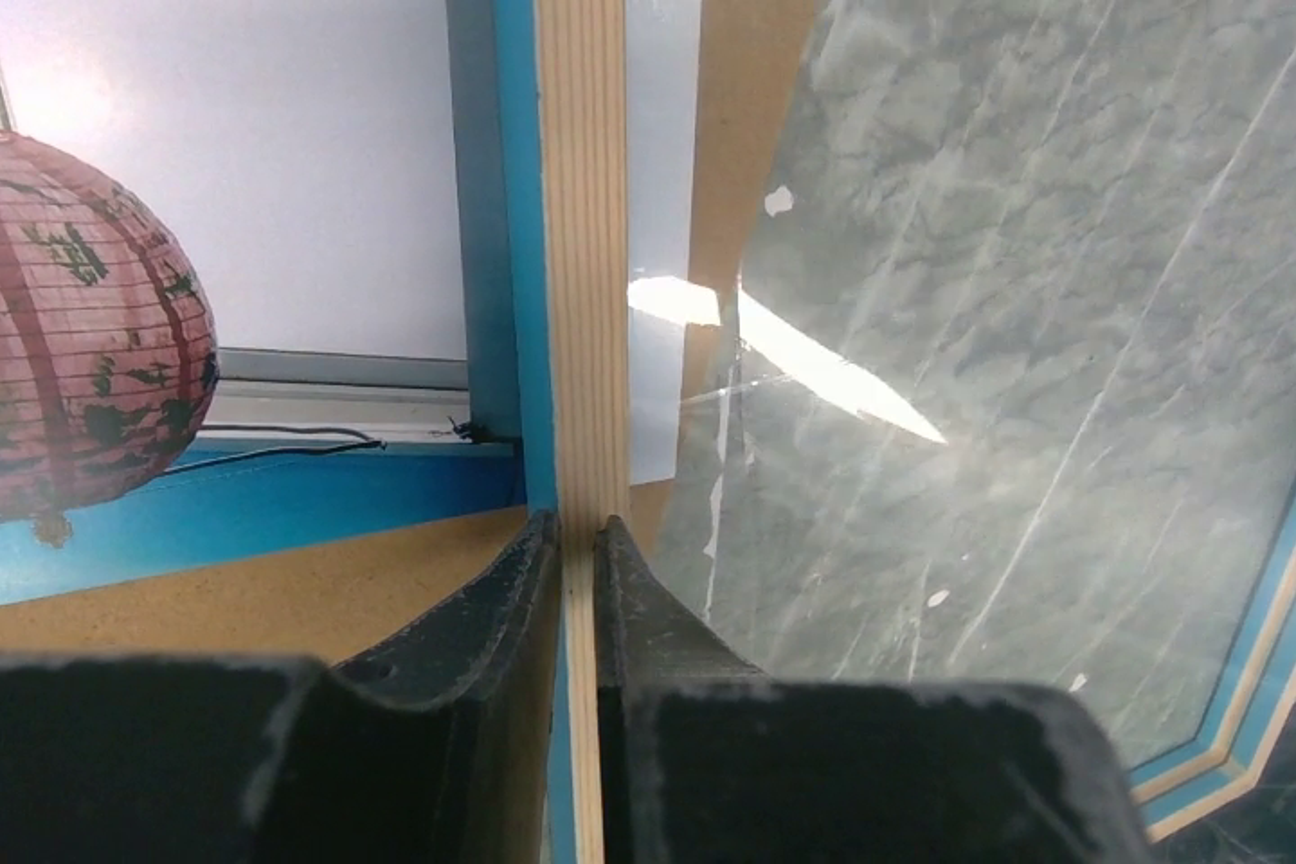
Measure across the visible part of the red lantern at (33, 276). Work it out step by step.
Real size ≈ 5.9 cm
Opposite edges: (33, 141), (33, 513)
Size in the image = 513 − 141 = 372 px
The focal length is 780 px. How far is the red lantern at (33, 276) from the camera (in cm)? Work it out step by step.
Depth = focal length × real size ÷ size in the image = 780 × 5.9 ÷ 372 = 12.4 cm
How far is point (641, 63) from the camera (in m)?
0.139
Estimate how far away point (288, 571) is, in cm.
14.9
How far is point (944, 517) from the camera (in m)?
0.230
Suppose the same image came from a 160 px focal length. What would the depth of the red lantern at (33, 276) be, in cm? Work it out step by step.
Depth = focal length × real size ÷ size in the image = 160 × 5.9 ÷ 372 = 2.5 cm
